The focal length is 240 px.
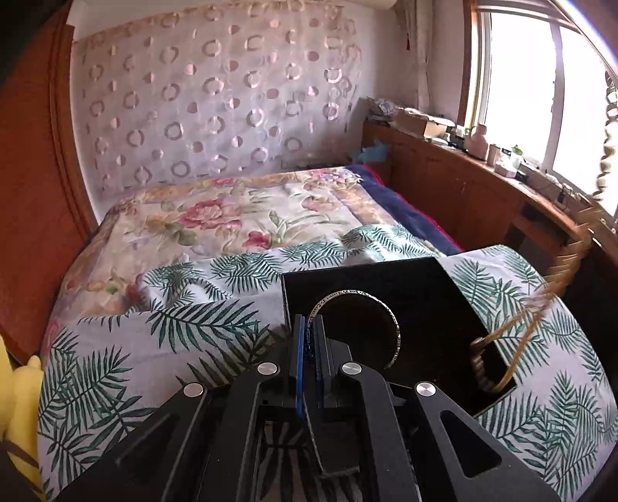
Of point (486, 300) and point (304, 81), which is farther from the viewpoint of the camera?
point (304, 81)

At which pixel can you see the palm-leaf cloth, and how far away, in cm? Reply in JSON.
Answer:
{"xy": [192, 309], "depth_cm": 19.9}

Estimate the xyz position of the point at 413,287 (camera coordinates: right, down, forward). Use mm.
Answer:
(85, 20, 180)

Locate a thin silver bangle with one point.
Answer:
(394,328)

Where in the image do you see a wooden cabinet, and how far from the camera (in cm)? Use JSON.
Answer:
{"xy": [467, 193], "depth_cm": 111.7}

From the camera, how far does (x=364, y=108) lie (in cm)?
173.8

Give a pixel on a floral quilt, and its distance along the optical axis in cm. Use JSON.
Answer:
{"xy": [231, 216], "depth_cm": 87.0}

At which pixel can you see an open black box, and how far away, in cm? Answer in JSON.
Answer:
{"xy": [367, 274], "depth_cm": 17.0}

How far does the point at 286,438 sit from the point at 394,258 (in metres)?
0.635

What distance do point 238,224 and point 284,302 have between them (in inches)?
29.20

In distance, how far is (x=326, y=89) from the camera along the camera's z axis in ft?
5.032

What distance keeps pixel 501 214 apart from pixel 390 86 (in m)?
1.555

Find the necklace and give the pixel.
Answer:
[514,363]

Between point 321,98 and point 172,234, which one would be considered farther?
point 321,98

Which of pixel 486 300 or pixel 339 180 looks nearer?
pixel 486 300

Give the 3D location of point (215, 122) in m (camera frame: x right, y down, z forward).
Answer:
(-0.696, -1.048, 1.456)

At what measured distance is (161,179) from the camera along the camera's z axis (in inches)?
61.10

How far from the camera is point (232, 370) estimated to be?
0.159m

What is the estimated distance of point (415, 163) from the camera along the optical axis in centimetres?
144.3

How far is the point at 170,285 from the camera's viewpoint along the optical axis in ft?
1.758

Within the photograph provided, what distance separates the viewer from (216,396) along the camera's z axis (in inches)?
2.58

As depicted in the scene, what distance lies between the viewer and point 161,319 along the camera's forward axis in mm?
186

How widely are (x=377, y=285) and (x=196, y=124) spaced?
1.841 metres
